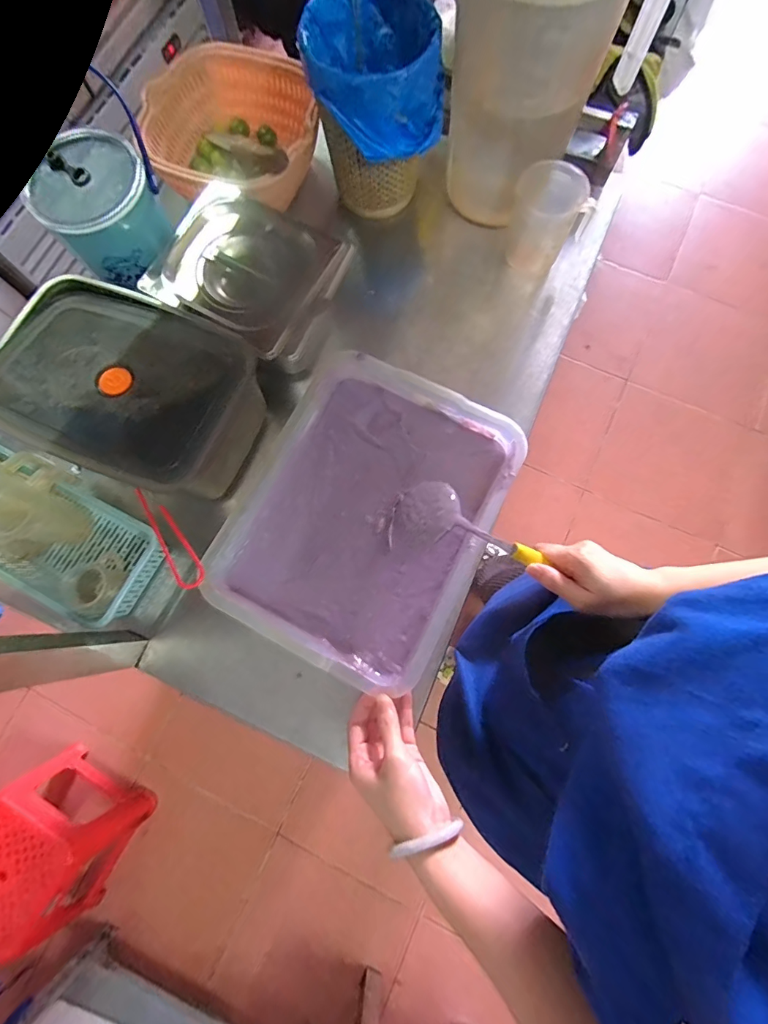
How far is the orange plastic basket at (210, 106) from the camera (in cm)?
57.5
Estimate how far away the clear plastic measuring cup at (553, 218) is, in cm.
54.8
